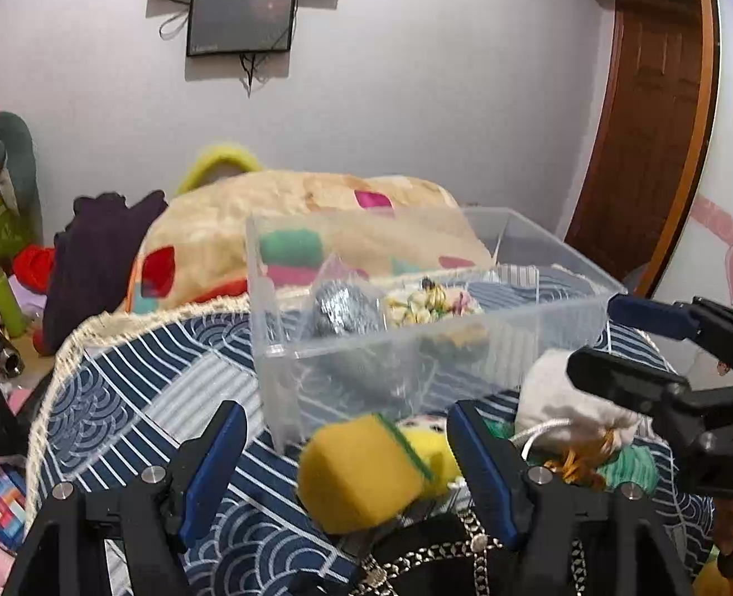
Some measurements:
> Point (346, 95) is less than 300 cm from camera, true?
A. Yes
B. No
A
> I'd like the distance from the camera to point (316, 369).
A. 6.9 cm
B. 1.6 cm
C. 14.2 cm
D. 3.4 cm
C
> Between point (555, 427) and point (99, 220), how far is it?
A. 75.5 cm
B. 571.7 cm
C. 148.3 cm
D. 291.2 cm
A
